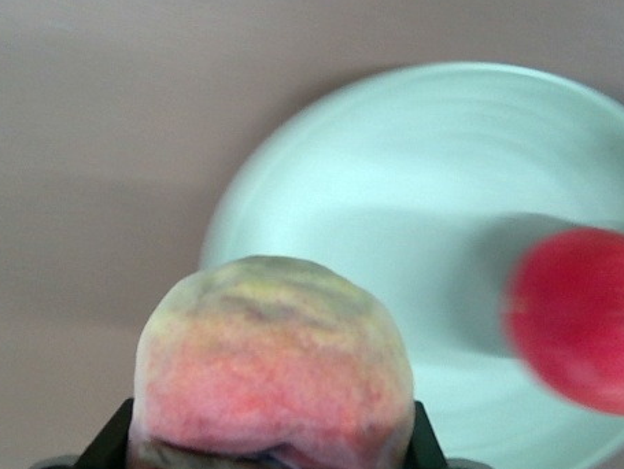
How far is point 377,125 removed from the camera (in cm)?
23.3

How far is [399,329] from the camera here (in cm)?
27.1

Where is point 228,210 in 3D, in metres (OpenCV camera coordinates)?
(-0.038, -0.011, 0.242)

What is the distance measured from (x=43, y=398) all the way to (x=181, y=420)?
23.4 centimetres

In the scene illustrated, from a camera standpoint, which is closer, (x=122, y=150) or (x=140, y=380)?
(x=140, y=380)

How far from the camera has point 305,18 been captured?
0.738 feet

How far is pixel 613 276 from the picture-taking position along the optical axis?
0.655ft

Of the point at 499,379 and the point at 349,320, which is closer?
the point at 349,320

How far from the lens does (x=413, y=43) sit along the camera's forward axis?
22.6 centimetres

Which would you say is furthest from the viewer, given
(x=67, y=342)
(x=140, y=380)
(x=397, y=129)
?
(x=67, y=342)

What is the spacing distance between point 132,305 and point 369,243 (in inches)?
5.03

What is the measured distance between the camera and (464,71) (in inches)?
8.46

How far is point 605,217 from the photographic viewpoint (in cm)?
24.4

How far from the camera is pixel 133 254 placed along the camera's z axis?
268mm

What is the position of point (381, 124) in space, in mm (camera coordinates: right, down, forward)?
(31, -49, 233)

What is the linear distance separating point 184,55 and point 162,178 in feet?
0.19

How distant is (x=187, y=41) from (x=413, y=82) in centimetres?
10.0

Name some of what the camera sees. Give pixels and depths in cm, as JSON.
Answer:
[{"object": "apple", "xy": [610, 320], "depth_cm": 19.5}, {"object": "peach", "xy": [270, 383], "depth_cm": 11.1}]
